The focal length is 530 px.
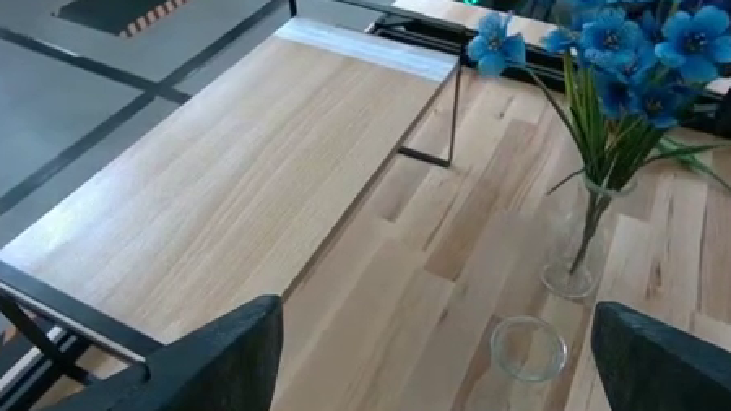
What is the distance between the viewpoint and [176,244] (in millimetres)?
374

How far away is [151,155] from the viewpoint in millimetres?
439

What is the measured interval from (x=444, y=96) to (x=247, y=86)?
1.081 ft

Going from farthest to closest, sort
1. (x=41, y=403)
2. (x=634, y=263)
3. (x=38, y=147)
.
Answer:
(x=38, y=147)
(x=634, y=263)
(x=41, y=403)

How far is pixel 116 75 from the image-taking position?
2.332 m

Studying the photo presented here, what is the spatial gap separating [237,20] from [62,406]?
2.802 metres

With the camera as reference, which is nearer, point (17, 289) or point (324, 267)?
point (17, 289)

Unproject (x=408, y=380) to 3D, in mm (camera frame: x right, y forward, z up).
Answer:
(38, 453, -154)

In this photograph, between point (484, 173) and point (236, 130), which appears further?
point (484, 173)

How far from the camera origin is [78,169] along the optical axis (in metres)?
1.923

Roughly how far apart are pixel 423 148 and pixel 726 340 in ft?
1.276

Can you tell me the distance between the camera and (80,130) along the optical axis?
2.074 meters

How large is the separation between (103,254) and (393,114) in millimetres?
257

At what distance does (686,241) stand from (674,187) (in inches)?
3.42

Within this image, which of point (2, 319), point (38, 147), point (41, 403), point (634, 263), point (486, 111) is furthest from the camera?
point (38, 147)

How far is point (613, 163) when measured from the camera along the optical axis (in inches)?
14.86

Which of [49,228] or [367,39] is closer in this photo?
[49,228]

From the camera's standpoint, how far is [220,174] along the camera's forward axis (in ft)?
1.386

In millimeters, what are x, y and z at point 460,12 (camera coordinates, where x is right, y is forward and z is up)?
(161, 894, 324)

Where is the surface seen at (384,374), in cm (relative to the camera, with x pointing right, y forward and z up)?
(1.7, 45.9, -15.0)

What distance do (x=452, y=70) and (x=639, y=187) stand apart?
28.2 cm

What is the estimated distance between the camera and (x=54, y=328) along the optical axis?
0.465m

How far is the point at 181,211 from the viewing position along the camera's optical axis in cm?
39.5
